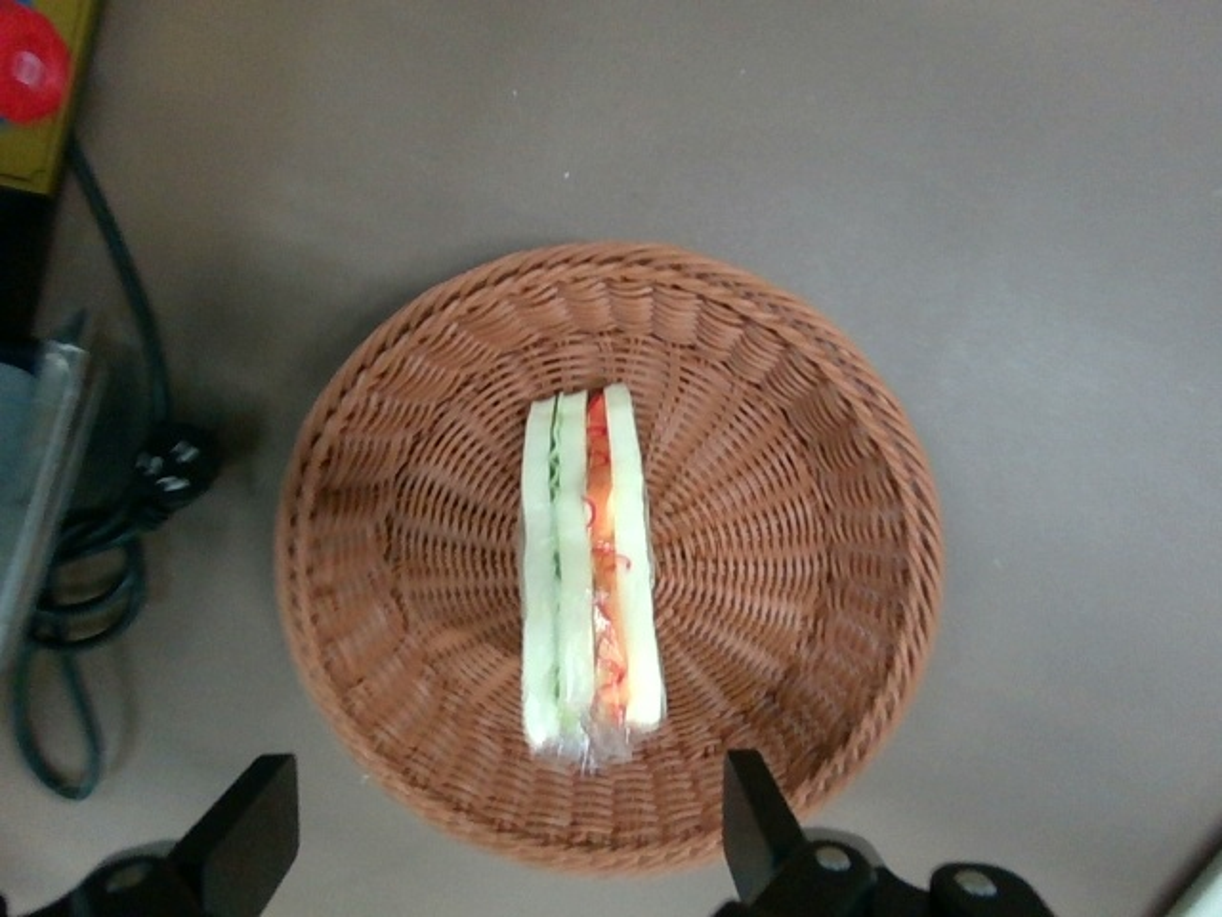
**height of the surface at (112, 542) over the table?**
It's 1.7 cm up.

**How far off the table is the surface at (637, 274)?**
Its height is 5.7 cm.

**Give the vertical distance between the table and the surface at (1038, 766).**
Its height is 0.0 cm.

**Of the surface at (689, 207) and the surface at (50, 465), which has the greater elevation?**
The surface at (50, 465) is higher.

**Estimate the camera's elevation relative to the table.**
The camera is at 35.8 cm.

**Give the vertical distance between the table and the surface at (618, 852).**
Its height is 5.3 cm.

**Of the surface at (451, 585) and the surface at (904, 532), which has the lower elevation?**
It's the surface at (451, 585).

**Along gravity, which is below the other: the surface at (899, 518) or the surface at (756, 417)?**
The surface at (756, 417) is lower.

